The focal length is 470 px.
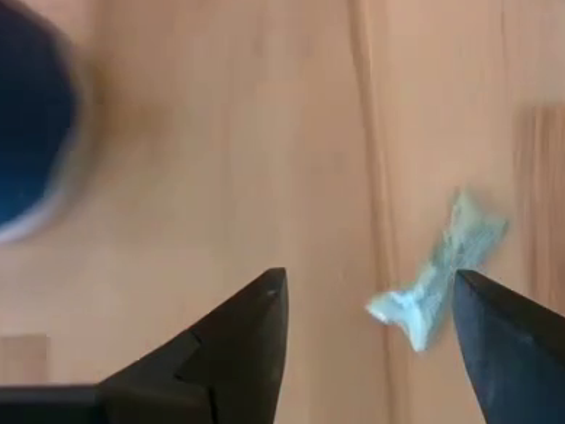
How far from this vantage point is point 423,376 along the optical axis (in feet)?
0.552

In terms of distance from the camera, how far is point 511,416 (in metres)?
0.076

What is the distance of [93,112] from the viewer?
0.200 metres

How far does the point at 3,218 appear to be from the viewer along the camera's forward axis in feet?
0.595

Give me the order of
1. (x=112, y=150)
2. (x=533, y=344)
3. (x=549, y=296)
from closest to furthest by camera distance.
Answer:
(x=533, y=344), (x=549, y=296), (x=112, y=150)

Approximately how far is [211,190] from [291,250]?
39 millimetres

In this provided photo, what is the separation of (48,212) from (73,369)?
0.064m

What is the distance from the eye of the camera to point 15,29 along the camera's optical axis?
166 mm

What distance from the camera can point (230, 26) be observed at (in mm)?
190

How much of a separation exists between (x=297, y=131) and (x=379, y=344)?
0.087 metres

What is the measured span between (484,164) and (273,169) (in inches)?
3.12

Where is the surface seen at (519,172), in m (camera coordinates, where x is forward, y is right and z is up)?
(0.164, 0.087, 0.015)

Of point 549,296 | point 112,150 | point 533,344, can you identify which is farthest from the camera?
point 112,150

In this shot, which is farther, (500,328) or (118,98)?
(118,98)

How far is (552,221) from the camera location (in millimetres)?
161

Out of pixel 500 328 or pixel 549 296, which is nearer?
pixel 500 328

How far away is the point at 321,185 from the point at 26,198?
0.109 metres

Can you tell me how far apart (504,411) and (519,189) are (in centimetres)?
10.7

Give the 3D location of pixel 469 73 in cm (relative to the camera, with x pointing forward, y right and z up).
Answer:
(17.0, 7.0, 5.2)

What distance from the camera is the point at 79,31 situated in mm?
204

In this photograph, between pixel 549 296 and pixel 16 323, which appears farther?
pixel 16 323

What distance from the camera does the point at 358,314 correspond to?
174 millimetres

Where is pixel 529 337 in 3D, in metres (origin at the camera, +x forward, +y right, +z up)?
(0.069, 0.038, -0.020)
